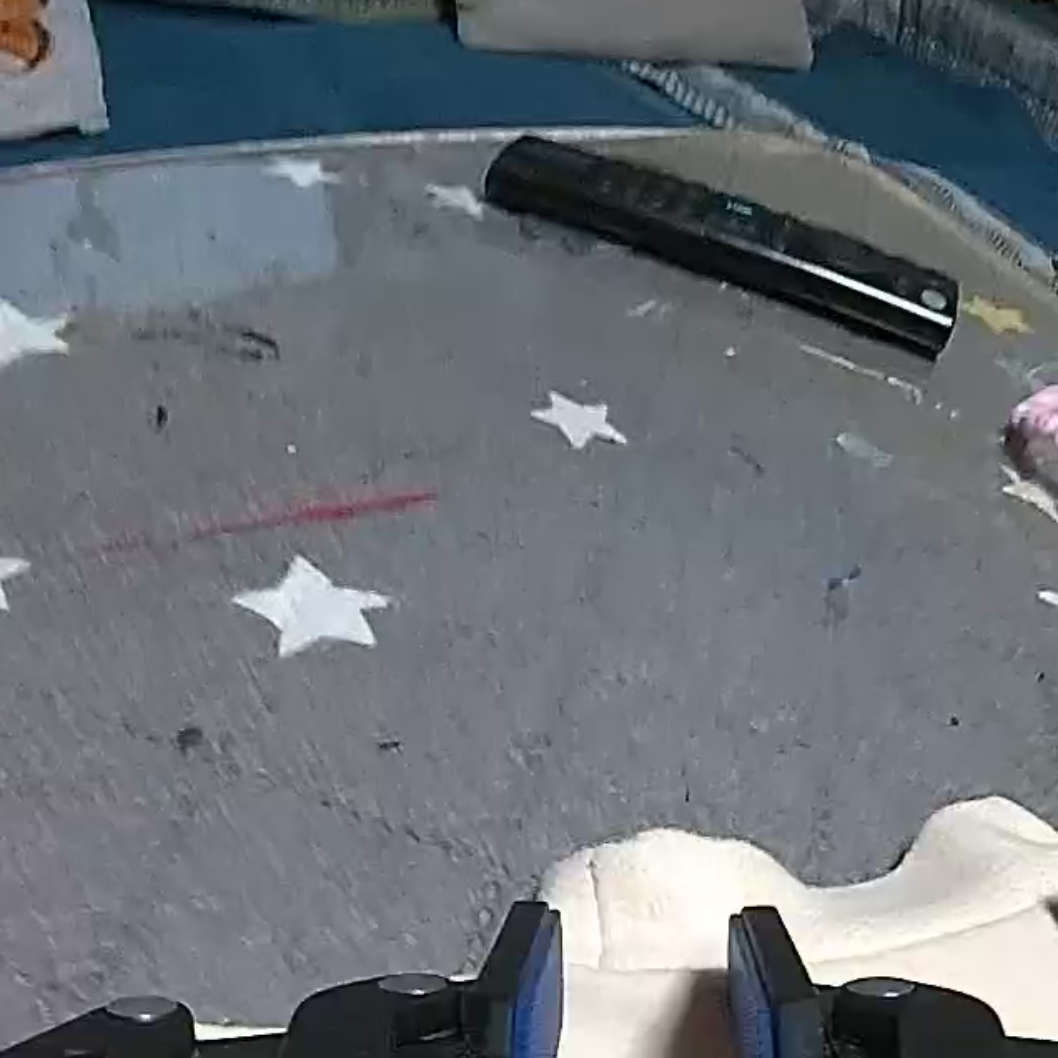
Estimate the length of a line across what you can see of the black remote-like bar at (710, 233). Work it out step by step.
Physical span ~ 16.3 cm
Edge pixels: (494, 159), (957, 319)
Span in pixels = sqrt((957 - 494)**2 + (319 - 159)**2) = 490 px
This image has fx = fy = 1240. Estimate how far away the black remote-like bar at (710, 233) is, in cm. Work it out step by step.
Depth = focal length * physical span / span in pixels = 1240 * 16.3 / 490 = 41.2 cm
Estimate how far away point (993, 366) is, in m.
0.404
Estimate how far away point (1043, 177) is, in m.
1.621
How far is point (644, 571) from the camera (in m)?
0.275
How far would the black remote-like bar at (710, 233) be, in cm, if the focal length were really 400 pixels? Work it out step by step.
Depth = focal length * physical span / span in pixels = 400 * 16.3 / 490 = 13.3 cm
